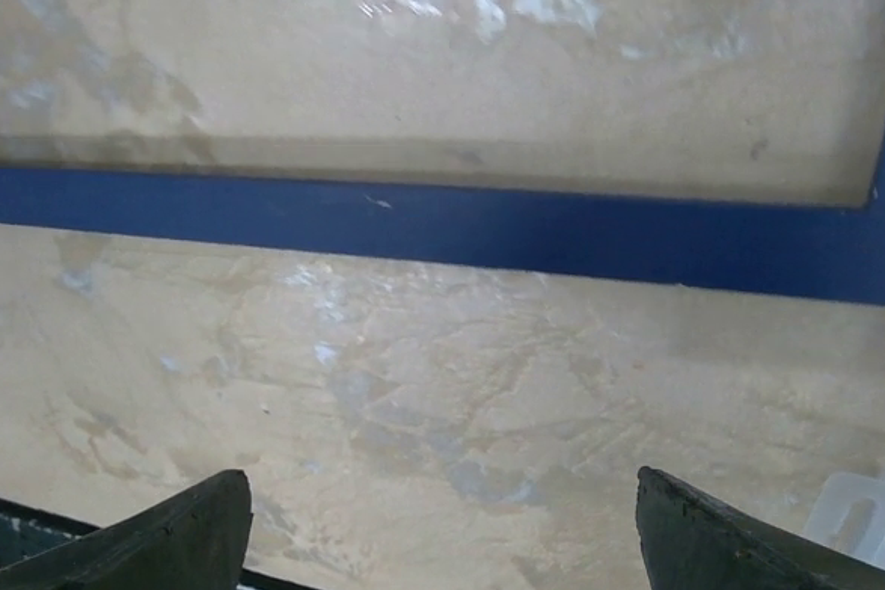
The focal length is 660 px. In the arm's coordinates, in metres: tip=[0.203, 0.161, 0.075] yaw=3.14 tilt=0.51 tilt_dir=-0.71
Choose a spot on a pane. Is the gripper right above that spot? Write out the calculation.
Pane: pixel (715, 98)
Going straight down, the gripper lands at: (522, 366)
Offset right in the image ≈ 0.042 m
Offset up in the image ≈ 0.078 m
Image right, in the arm's axes = (cos(yaw), sin(yaw)) = (cos(3.14), sin(3.14)) = (-1.000, 0.002)
Image up, in the arm's axes = (-sin(yaw), cos(yaw)) = (-0.002, -1.000)
Move = offset right · image right + offset up · image up = 0.042 · (-1.000, 0.002) + 0.078 · (-0.002, -1.000) = (-0.042, -0.078) m
Target = tip + move = (0.203, 0.161) + (-0.042, -0.078) = (0.161, 0.083) m
Distance to move = √((-0.042)² + (-0.078)²) = 0.089 m
Lined up (within 0.02 m)? 0.089 ≥ 0.02, so no
